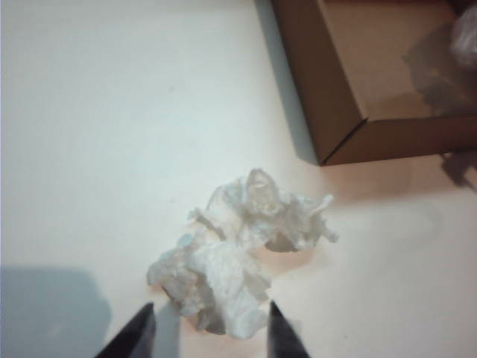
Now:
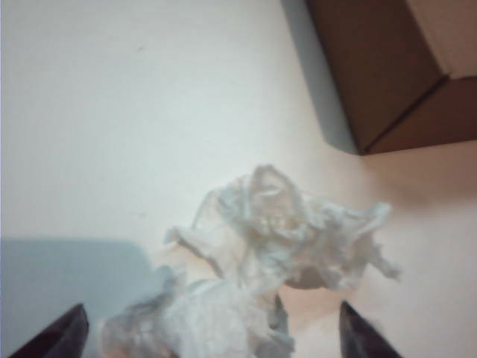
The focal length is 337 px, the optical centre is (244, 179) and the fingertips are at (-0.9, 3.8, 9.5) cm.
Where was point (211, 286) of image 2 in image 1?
[220, 243]
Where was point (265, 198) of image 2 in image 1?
[256, 189]
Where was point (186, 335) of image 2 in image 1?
[208, 265]
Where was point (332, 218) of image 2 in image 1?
[297, 203]
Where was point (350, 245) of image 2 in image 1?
[307, 220]
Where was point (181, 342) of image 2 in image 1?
[206, 268]
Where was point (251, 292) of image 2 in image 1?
[244, 249]
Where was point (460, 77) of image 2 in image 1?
[374, 120]
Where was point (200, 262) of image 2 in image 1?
[210, 232]
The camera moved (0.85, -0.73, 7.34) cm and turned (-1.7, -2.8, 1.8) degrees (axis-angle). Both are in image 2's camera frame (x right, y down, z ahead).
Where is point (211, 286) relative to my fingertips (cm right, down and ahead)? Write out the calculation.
Same point in image 1: (220, 243)
Lens distortion: small
Without the rotation = (220, 243) rotated by (1.7, 2.8, -1.8) degrees = (238, 233)
Shift in y = 233 − 286 = -53 px
Pixels from centre = 233 − 179 = 54 px
Depth = (focal length × move down − pixels from centre × move ahead) ÷ shift = (337 × (-0.73) − 54 × 7.34) ÷ (-53) = (-246.01 − 396.36) ÷ (-53) = -642.37 ÷ (-53) = 12.1 cm
Right of the camera = (x − centre x) × depth ÷ focal length = (211 − 244) × 12.1 ÷ 337 = -1.2 cm
Down from the camera = (y − centre y) × depth ÷ focal length = (286 − 179) × 12.1 ÷ 337 = 3.8 cm
Offset = (right, down, depth) − fingertips = (-1.2, 3.8, 12.1) − (-0.9, 3.8, 9.5) = (-0.3, 0.0, 2.6) cm
Between the fingers? no
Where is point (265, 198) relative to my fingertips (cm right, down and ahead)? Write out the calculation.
Same point in image 1: (256, 189)
Lens distortion: small
Without the rotation = (256, 189) rotated by (1.7, 2.8, -1.8) degrees = (273, 178)
Shift in y = 178 − 198 = -20 px
Pixels from centre = 178 − 179 = -1 px
Depth = (focal length × move down − pixels from centre × move ahead) ÷ shift = (337 × (-0.73) − (-1) × 7.34) ÷ (-20) = (-246.01 − (-7.34)) ÷ (-20) = -238.67 ÷ (-20) = 11.9 cm
Right of the camera = (x − centre x) × depth ÷ focal length = (265 − 244) × 11.9 ÷ 337 = 0.7 cm
Down from the camera = (y − centre y) × depth ÷ focal length = (198 − 179) × 11.9 ÷ 337 = 0.7 cm
Offset = (right, down, depth) − fingertips = (0.7, 0.7, 11.9) − (-0.9, 3.8, 9.5) = (1.6, -3.1, 2.4) cm
Between the fingers? no
